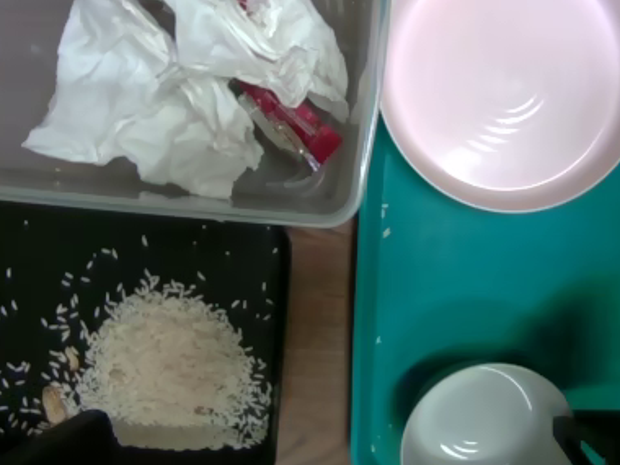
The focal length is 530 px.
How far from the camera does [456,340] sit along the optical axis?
14.73 inches

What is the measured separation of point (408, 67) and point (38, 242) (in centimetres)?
27.8

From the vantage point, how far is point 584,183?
13.75 inches

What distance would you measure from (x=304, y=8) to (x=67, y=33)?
0.497ft

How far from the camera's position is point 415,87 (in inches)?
14.01

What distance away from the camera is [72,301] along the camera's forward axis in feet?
1.261

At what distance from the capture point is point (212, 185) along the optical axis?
0.330m

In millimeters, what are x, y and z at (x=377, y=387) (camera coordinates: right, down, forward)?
(50, 113, 380)

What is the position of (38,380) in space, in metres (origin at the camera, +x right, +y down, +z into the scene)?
(-0.189, 0.104, 0.390)

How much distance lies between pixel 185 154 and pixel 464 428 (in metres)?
0.272

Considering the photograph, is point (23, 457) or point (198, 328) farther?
point (198, 328)

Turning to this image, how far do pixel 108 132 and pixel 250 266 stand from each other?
12.5cm

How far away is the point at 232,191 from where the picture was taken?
0.357 m

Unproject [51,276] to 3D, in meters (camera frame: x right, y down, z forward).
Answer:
(-0.176, 0.031, 0.384)

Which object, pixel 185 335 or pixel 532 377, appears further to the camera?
pixel 185 335

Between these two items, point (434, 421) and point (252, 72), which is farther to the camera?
point (434, 421)

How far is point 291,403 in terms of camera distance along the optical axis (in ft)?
1.261

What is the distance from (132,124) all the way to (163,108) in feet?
0.074

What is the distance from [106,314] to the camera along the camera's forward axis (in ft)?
1.258

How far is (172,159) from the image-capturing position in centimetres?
35.3

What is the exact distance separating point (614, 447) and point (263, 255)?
0.806 ft

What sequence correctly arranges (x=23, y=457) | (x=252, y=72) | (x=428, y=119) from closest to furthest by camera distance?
(x=23, y=457) < (x=252, y=72) < (x=428, y=119)

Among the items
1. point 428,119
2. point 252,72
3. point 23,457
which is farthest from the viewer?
point 428,119
